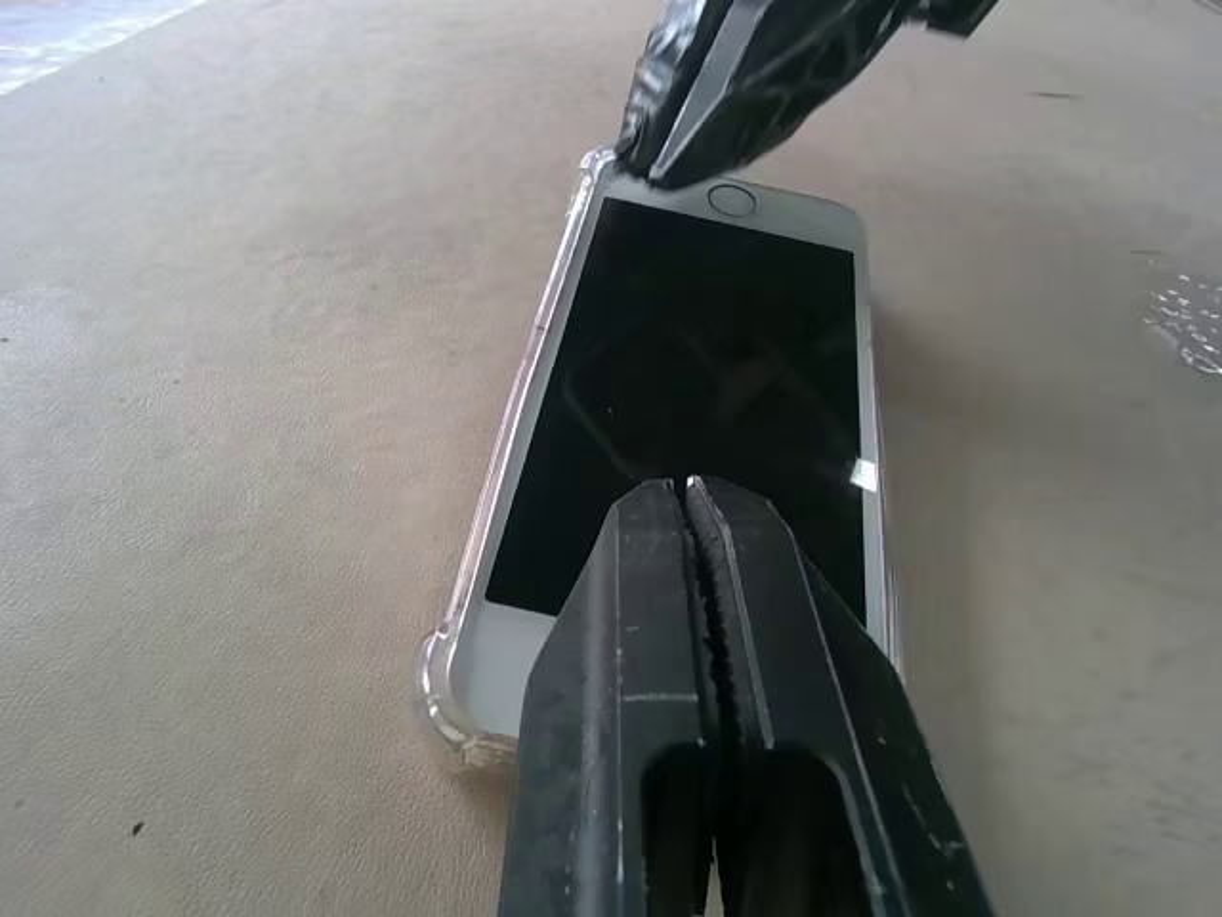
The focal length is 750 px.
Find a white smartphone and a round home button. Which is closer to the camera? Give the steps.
White smartphone: pixel (701, 335), depth ≈ 14.0 cm
Round home button: pixel (736, 201), depth ≈ 16.5 cm
Depths: 14.0 < 16.5
Closer to the camera: white smartphone
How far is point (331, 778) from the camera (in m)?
0.087
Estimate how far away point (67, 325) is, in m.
0.125
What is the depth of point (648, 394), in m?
0.130
